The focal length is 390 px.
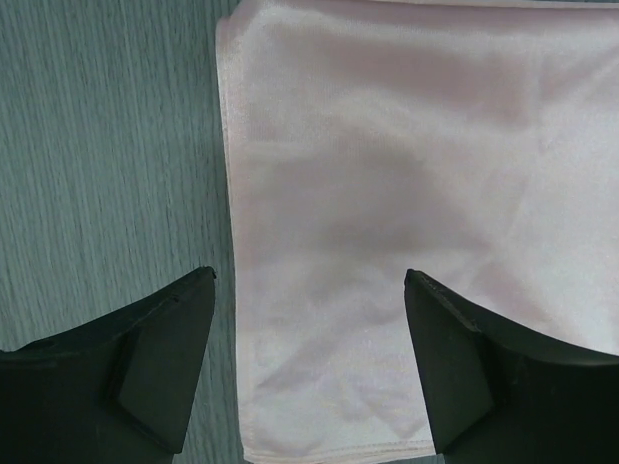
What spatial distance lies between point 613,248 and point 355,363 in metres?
0.156

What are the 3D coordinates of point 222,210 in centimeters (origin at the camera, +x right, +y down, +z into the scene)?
(-4.1, -1.0, 18.5)

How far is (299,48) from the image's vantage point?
0.169 metres

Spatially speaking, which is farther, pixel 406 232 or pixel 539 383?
pixel 406 232

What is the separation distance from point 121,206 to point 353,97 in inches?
4.60

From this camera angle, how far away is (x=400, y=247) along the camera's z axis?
0.651 ft

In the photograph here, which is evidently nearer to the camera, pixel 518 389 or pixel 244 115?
pixel 518 389

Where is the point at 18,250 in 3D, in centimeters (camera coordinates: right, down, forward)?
(-13.3, 0.8, 18.0)

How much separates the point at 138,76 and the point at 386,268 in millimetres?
145

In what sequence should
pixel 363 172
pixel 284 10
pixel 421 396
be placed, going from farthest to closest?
pixel 421 396
pixel 363 172
pixel 284 10

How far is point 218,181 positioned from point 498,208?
0.458 feet

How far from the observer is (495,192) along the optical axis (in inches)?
7.68

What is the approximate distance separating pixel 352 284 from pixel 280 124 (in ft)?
0.285

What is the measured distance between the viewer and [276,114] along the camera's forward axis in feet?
0.573

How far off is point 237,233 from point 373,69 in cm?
9.8

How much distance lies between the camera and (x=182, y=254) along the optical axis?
18.8cm

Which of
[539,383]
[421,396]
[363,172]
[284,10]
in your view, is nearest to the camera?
[539,383]

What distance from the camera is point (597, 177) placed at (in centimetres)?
20.0

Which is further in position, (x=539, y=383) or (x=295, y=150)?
(x=295, y=150)

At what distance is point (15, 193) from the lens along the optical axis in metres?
0.173

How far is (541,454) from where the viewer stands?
2.54 inches

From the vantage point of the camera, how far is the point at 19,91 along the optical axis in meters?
0.163

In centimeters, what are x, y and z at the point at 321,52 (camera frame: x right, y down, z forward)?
(0.5, -7.8, 17.0)
